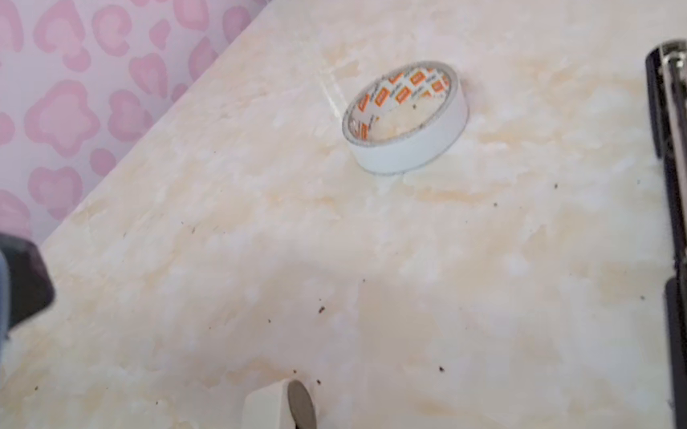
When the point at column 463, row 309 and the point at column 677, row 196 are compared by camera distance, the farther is the point at column 463, row 309.
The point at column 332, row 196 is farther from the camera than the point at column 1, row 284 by 29.7 cm.
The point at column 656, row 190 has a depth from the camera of 27.9 cm.
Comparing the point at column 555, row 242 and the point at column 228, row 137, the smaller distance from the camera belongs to the point at column 555, row 242.
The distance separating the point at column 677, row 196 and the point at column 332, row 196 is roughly 22.0 cm.
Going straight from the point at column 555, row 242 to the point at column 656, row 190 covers 5.4 cm.
